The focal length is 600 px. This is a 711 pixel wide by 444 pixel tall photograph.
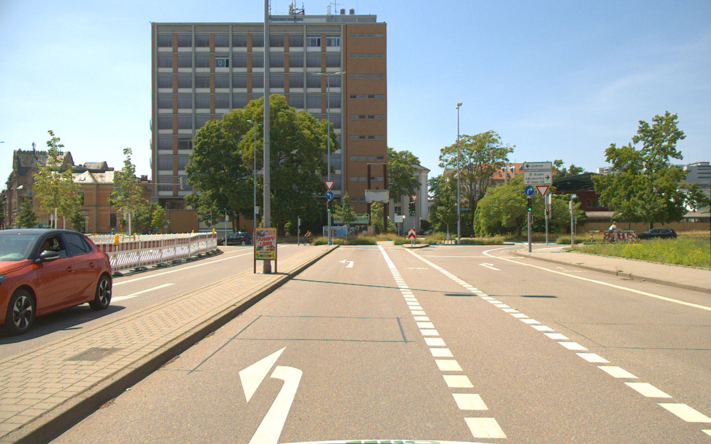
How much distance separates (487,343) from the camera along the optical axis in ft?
26.3

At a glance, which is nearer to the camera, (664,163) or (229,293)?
(229,293)

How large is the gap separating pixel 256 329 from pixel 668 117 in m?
77.3

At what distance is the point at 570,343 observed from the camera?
8.10m

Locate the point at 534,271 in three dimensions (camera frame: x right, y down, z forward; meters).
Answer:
(6.42, 1.88, 22.17)

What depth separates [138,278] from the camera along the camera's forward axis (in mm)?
18743

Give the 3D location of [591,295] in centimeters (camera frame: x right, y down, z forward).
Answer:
(557, 177, 1445)

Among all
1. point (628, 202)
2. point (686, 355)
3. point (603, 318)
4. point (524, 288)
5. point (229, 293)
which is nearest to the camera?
point (686, 355)

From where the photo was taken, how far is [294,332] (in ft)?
28.7

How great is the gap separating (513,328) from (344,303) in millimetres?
3906

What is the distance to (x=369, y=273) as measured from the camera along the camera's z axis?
1966 cm

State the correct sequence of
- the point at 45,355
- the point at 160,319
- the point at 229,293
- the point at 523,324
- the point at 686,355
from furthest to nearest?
the point at 229,293 > the point at 523,324 > the point at 160,319 > the point at 686,355 > the point at 45,355

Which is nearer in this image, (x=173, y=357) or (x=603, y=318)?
(x=173, y=357)

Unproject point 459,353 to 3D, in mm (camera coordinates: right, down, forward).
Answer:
(1210, 1588, 7384)

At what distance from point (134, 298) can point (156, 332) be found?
5435 millimetres

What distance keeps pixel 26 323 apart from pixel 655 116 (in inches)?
3266

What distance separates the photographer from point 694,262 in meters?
21.6

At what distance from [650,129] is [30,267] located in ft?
264

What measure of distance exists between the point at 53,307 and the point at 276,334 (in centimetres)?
357

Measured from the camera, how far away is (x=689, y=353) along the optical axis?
7.62m

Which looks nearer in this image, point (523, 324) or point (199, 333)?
point (199, 333)

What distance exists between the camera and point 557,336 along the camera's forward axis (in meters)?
8.57

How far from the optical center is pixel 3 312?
806cm
